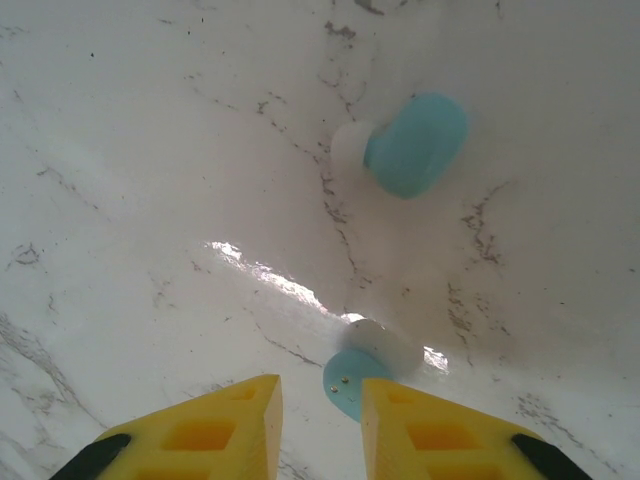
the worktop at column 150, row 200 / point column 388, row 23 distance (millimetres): 79
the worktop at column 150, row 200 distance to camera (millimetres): 113
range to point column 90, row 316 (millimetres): 141
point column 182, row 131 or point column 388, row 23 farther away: point column 182, row 131
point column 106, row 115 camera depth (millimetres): 107
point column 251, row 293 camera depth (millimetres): 114
